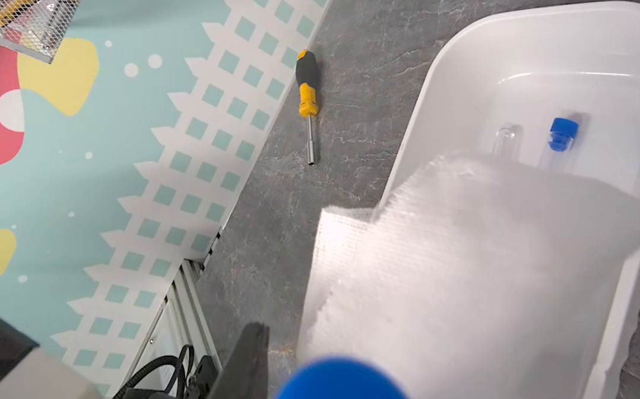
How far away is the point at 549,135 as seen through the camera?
30.4cm

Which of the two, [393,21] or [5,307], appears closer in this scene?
[393,21]

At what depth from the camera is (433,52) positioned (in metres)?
0.419

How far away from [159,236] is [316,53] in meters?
0.404

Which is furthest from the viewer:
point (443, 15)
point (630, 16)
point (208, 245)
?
point (208, 245)

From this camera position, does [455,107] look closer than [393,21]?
Yes

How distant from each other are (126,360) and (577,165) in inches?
30.69

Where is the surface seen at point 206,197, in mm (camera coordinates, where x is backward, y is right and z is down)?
(-727, -209, -9)

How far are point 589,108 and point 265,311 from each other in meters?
0.399

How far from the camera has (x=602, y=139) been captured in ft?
0.915

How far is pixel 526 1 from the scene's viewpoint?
0.347 m

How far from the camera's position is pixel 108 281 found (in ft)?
2.285

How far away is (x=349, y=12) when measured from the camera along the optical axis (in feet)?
1.870

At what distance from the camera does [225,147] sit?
0.709 meters

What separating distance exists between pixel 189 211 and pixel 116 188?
0.130 meters

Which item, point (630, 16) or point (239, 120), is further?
point (239, 120)

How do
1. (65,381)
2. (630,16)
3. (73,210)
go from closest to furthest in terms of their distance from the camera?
1. (65,381)
2. (630,16)
3. (73,210)

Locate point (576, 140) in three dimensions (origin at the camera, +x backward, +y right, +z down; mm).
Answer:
(-291, 183, -42)

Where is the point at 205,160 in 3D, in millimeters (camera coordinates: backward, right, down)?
(-699, -204, -69)

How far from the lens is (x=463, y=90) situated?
13.01 inches

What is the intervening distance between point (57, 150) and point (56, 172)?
0.103 ft

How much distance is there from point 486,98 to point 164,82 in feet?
1.609

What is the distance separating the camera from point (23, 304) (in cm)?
64.2
